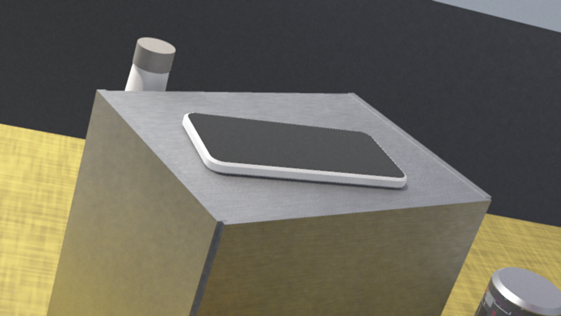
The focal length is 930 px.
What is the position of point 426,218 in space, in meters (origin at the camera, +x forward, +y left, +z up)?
(0.671, -0.105, -0.043)

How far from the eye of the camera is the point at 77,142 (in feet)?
3.445

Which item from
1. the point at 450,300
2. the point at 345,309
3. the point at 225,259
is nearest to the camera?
the point at 225,259

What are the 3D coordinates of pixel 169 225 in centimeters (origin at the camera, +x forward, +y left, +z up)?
(60.1, 7.1, -4.3)

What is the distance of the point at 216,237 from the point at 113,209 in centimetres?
12.7

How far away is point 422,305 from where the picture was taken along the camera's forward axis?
72.7 cm

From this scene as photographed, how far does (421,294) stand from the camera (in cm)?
71.9

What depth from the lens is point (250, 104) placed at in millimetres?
737

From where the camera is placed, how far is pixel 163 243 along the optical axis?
1.995ft

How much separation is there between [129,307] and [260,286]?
0.103 metres

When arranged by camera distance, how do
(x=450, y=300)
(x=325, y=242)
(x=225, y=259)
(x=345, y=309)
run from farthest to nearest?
(x=450, y=300)
(x=345, y=309)
(x=325, y=242)
(x=225, y=259)

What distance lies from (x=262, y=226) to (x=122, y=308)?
0.142 metres

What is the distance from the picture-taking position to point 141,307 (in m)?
0.635

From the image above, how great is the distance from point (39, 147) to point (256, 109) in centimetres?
37.4

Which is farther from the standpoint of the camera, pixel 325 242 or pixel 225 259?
pixel 325 242

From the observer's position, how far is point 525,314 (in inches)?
29.95

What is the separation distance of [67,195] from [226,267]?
408mm

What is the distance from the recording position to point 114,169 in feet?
2.159

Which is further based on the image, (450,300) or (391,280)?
(450,300)

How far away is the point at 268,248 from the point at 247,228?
1.12 inches

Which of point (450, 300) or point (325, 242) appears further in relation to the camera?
point (450, 300)

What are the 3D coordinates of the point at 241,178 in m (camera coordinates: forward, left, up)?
(0.618, 0.026, -0.013)

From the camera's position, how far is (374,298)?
68.5 cm
